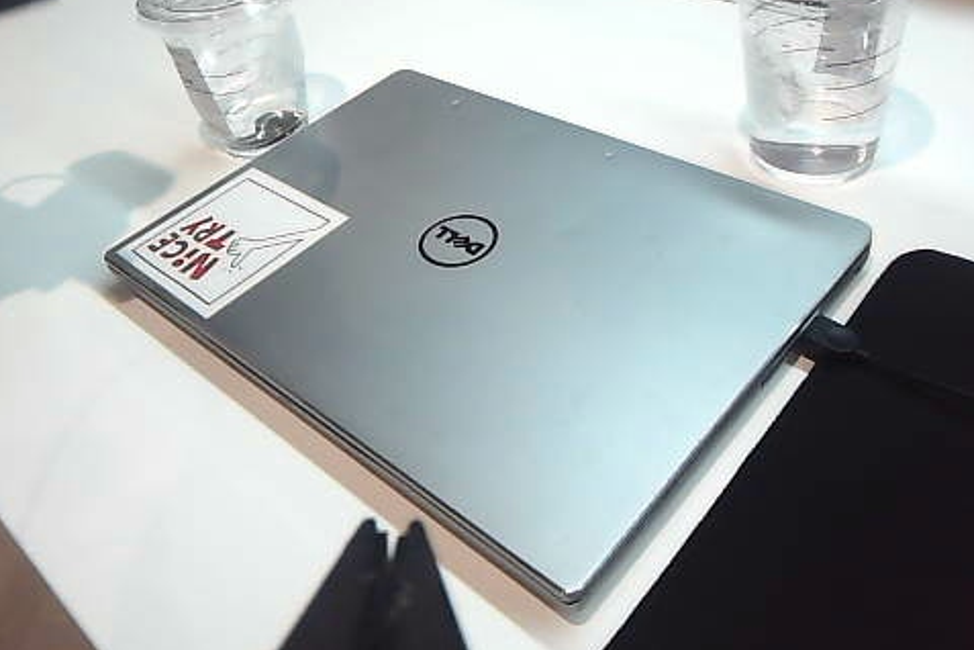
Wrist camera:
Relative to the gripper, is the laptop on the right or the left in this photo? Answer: right
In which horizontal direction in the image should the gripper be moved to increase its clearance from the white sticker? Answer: right
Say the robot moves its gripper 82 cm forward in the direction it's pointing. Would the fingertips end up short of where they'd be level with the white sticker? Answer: no
